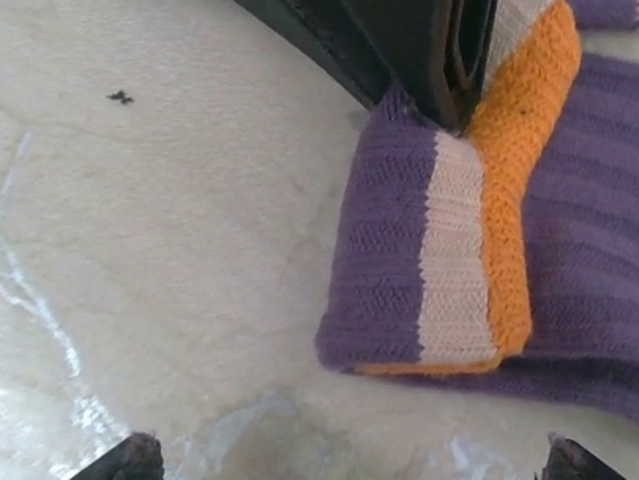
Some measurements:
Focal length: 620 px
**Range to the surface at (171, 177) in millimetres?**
143 millimetres

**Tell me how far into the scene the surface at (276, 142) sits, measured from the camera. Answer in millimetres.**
147 millimetres

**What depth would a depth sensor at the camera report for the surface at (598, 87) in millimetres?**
153 millimetres

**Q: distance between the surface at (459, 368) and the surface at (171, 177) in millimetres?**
76 millimetres

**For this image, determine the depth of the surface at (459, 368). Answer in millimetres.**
114 millimetres

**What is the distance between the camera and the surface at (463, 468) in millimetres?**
132 millimetres

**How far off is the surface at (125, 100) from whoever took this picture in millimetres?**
146 millimetres

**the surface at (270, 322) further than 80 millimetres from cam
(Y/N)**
Y

